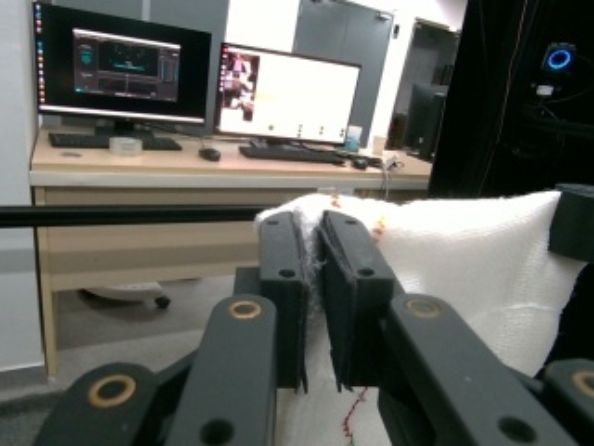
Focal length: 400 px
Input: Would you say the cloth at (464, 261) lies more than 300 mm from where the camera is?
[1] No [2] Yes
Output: 1
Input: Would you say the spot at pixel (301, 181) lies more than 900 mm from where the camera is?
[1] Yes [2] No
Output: 1
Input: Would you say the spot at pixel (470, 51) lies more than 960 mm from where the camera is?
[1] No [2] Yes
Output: 2
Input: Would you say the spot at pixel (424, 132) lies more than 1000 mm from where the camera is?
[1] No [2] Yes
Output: 2
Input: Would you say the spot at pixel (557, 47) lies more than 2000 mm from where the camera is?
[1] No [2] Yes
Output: 1
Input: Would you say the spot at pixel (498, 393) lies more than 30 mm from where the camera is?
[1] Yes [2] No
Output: 1
